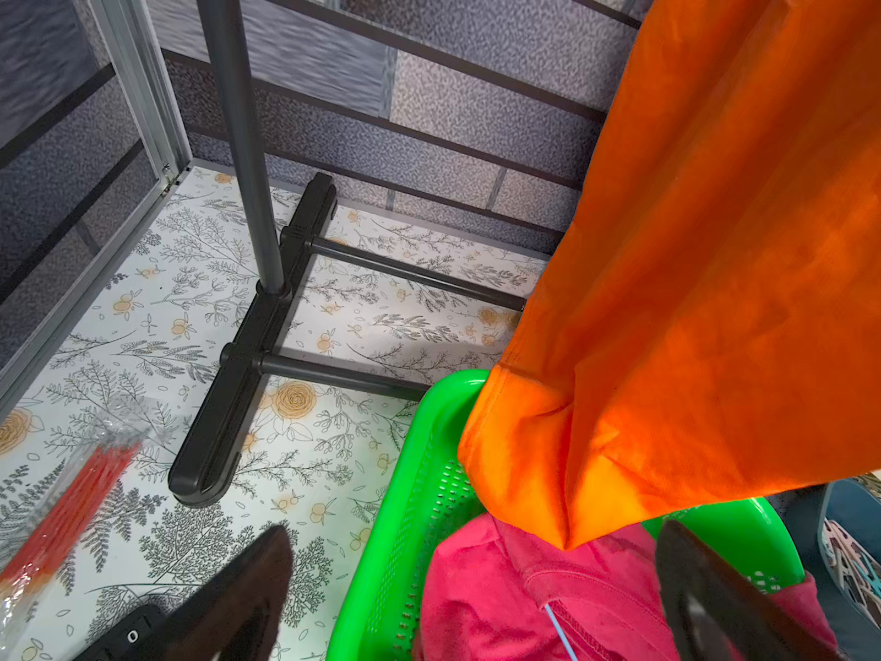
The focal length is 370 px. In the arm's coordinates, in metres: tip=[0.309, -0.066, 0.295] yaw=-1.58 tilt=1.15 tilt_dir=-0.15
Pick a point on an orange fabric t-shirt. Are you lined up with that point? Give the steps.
Orange fabric t-shirt: at (751, 345)
Where the gripper would land if lowered vertically: (380, 596)
Offset right in the image ≈ 0.130 m
Offset up in the image ≈ 0.077 m
Image right, in the arm's axes = (cos(yaw), sin(yaw)) = (cos(-1.58), sin(-1.58)) = (-0.009, -1.000)
Image up, in the arm's axes = (-sin(yaw), cos(yaw)) = (1.000, -0.009)
Move = offset right × image right + offset up × image up = 0.130 × (-0.009, -1.000) + 0.077 × (1.000, -0.009) = (0.076, -0.131) m
New position = tip + move = (0.309, -0.066) + (0.076, -0.131) = (0.385, -0.197) m
Length of the move = √(0.076² + (-0.131)²) = 0.151 m
Lined up (within 0.02 m)? 0.151 ≥ 0.02, so no
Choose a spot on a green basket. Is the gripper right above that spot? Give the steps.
Green basket: at (428, 501)
Where the gripper would land if lowered vertically: (380, 596)
Offset right in the image ≈ 0.044 m
Offset up in the image ≈ 0.076 m
Image right, in the arm's axes = (cos(yaw), sin(yaw)) = (cos(-1.58), sin(-1.58)) = (-0.009, -1.000)
Image up, in the arm's axes = (-sin(yaw), cos(yaw)) = (1.000, -0.009)
Move = offset right × image right + offset up × image up = 0.044 × (-0.009, -1.000) + 0.076 × (1.000, -0.009) = (0.076, -0.045) m
New position = tip + move = (0.309, -0.066) + (0.076, -0.045) = (0.385, -0.111) m
Length of the move = √(0.076² + (-0.045)²) = 0.088 m
Lined up (within 0.02 m)? 0.088 ≥ 0.02, so no
